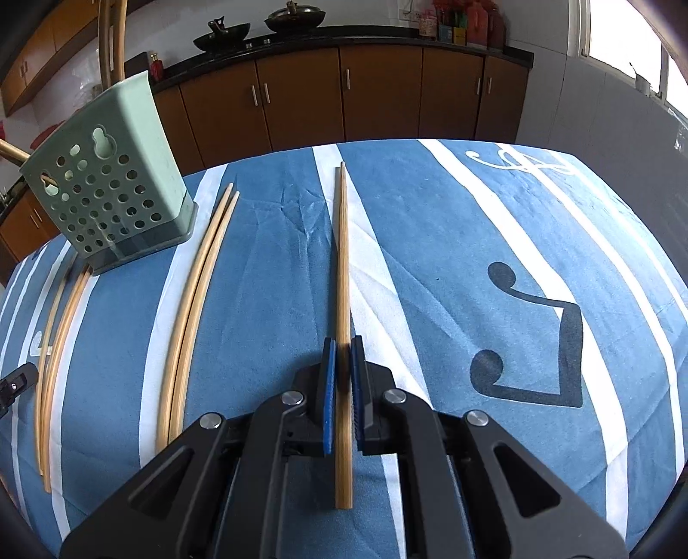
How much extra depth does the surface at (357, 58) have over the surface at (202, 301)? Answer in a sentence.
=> The depth of the surface at (357, 58) exceeds that of the surface at (202, 301) by 74 cm.
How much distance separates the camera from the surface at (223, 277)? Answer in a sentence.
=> Seen from the camera, the surface at (223, 277) lies at a depth of 16 cm.
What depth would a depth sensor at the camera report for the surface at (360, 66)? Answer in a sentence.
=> The camera sees the surface at (360, 66) at a depth of 93 cm.
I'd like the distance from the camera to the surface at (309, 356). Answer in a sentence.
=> The estimated depth of the surface at (309, 356) from the camera is 13 cm.
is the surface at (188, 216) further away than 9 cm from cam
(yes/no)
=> Yes.
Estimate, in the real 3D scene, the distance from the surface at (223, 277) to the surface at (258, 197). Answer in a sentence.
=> The surface at (258, 197) lies at a distance from the surface at (223, 277) of about 9 cm.
